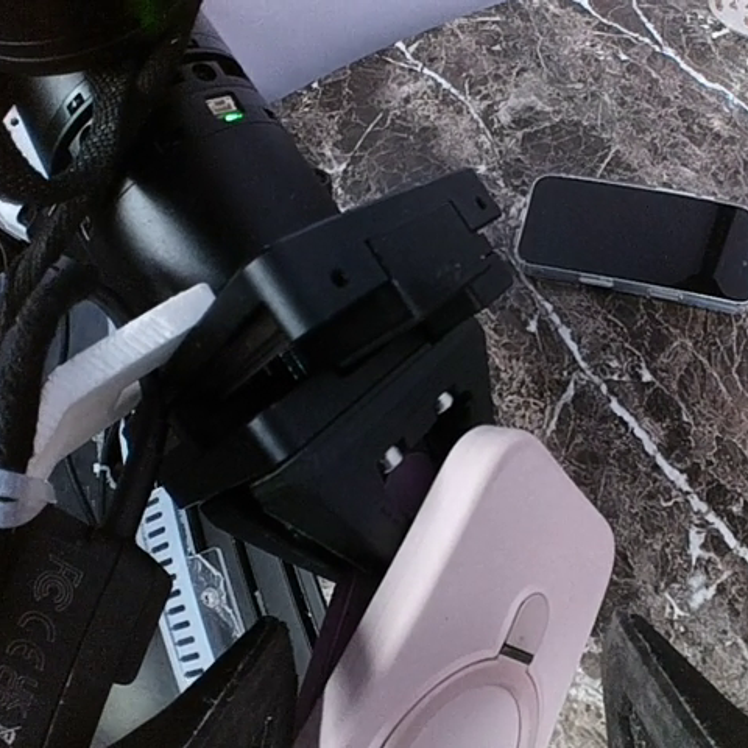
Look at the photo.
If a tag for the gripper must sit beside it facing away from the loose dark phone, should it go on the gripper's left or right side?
left
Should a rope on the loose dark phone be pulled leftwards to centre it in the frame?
yes
